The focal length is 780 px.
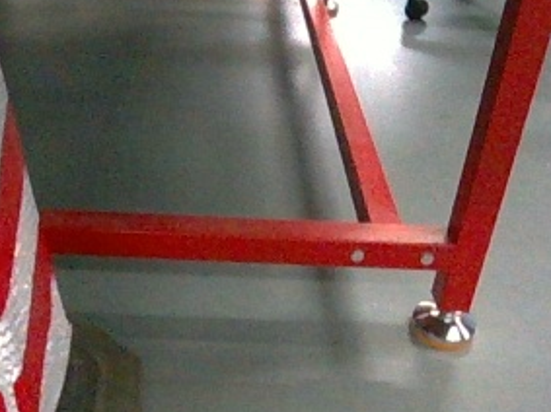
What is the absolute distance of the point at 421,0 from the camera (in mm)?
2087

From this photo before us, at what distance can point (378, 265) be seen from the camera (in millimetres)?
915

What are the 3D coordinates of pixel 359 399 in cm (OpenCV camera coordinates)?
(9.2, 21.8, 89.3)

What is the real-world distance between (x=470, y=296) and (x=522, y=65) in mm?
295

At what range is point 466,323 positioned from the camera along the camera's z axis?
3.210ft

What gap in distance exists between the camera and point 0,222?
1.915ft

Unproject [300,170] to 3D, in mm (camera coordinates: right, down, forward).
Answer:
(40, -60, 1323)

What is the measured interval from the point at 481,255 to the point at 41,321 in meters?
0.502

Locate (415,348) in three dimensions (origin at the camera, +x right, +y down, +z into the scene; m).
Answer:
(0.168, 0.174, 0.973)

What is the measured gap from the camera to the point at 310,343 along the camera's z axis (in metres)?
0.964

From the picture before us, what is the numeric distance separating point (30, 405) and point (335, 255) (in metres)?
0.399

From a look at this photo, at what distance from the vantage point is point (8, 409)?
1.986ft

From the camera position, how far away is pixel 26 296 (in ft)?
2.096

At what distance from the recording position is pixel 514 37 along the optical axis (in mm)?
778

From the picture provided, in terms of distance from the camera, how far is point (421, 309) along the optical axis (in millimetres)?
996
